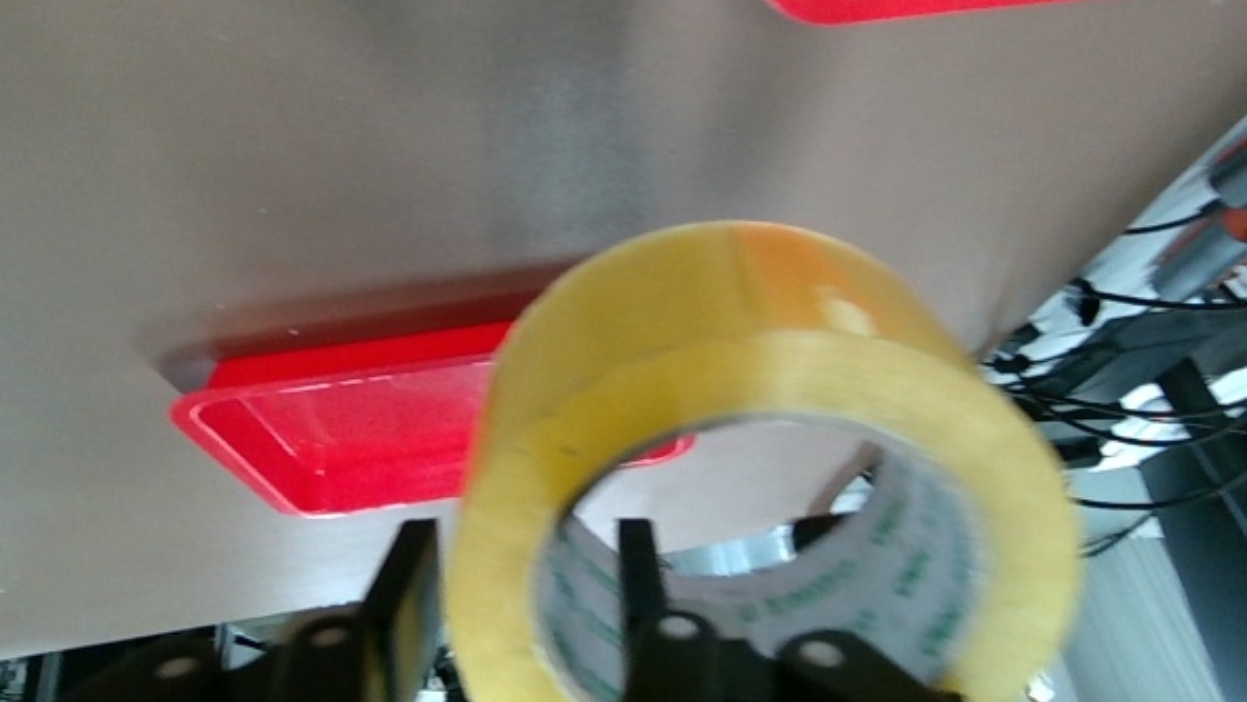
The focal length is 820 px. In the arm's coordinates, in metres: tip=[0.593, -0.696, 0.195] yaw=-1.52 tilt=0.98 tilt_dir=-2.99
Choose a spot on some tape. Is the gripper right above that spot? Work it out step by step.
Tape: at (721, 325)
Where the gripper would land: (528, 564)
Gap right in the image ≈ 0.039 m
Gap up in the image ≈ 0.050 m
Image right, in the arm's axes = (cos(yaw), sin(yaw)) = (cos(-1.52), sin(-1.52)) = (0.051, -0.999)
Image up, in the arm's axes = (-sin(yaw), cos(yaw)) = (0.999, 0.051)
Move = gap right × image right + gap up × image up = 0.039 × (0.051, -0.999) + 0.050 × (0.999, 0.051) = (0.052, -0.036) m
Goal = tip + move = (0.593, -0.696) + (0.052, -0.036) = (0.645, -0.732) m
Length of the move = √(0.052² + (-0.036)²) = 0.063 m
Lined up (within 0.02 m)? 0.063 ≥ 0.02, so no
